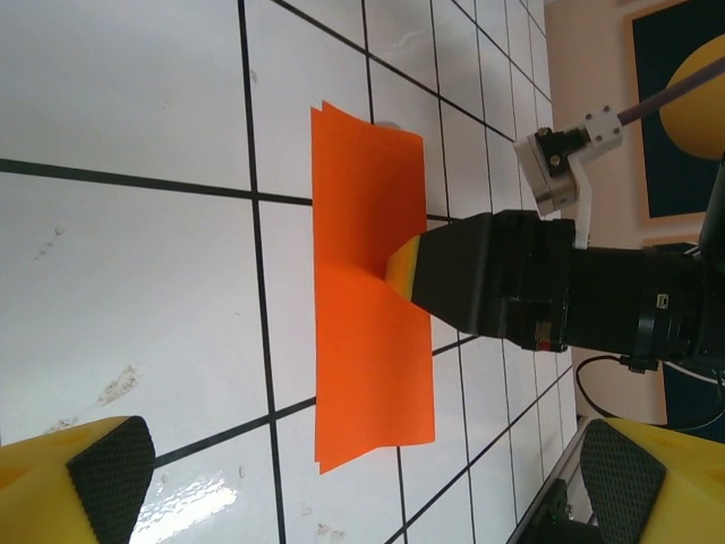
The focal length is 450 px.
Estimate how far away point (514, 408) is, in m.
0.459
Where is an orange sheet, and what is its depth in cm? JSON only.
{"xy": [368, 170], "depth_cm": 27.5}
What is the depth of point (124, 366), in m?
0.151
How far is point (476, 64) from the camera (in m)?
0.433
